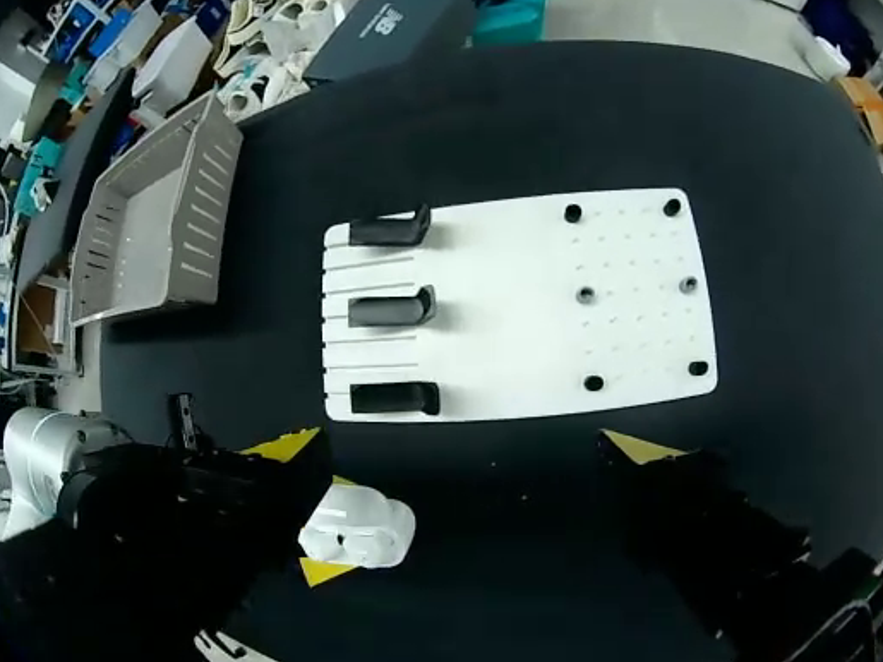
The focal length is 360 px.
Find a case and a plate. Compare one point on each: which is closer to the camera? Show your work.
Case: at (357, 527), depth: about 11.5 cm
Plate: at (508, 251), depth: about 25.7 cm
Comparison: 11.5 < 25.7
Closer to the camera: case
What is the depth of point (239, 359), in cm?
29.8
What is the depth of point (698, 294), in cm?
22.6
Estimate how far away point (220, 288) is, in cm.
31.7
